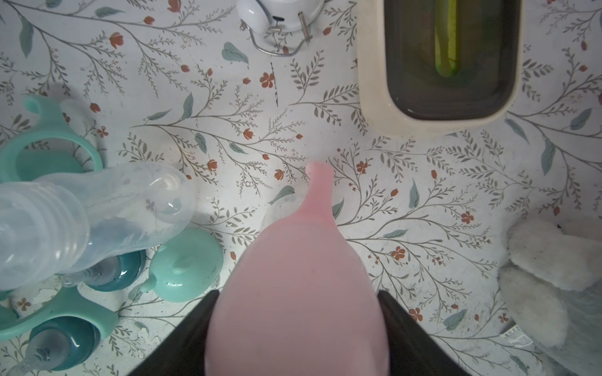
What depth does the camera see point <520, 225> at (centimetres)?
Approx. 24.5 centimetres

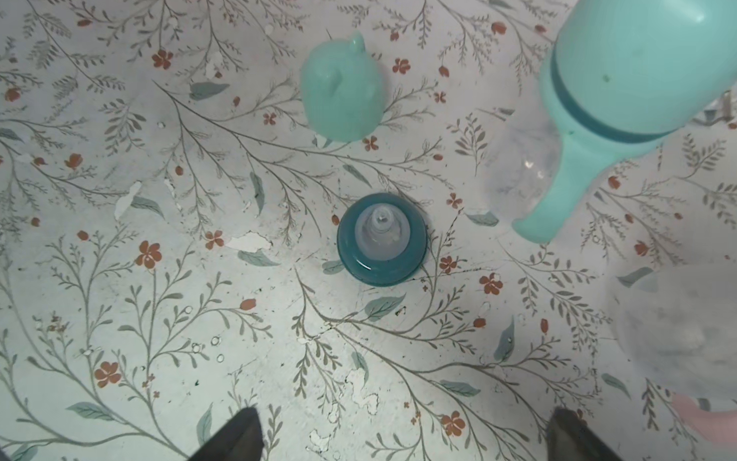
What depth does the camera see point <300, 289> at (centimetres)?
Approx. 25.5 centimetres

